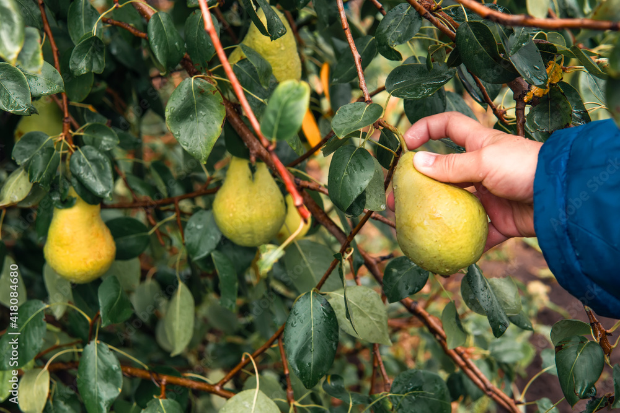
### How much greater is the camera distance to the surface at x=100, y=181 than to the surface at x=609, y=258 (centimeters)?
12.1 centimeters

### So how far away from us is the ripe pear at x=437, y=221 in this picture (centimeters)?
41.3 centimeters

### Guess how far the green leaf at x=311, y=337 is from the lens. Answer in centimeters.
44.4 centimeters

### I'd like the distance from the camera to the surface at x=247, y=208. Answer in centimeters.
54.2 centimeters

### Give me the range from the camera to the surface at x=591, y=173. Answer in centimeters.
39.3 centimeters

### How far is the ripe pear at x=437, y=221 to the green leaf at x=311, y=337 (centimeters)?
12.9 centimeters

### Can you estimate how far the surface at x=247, y=208 is from the surface at x=100, y=181 (centimeters)?
13.0 centimeters

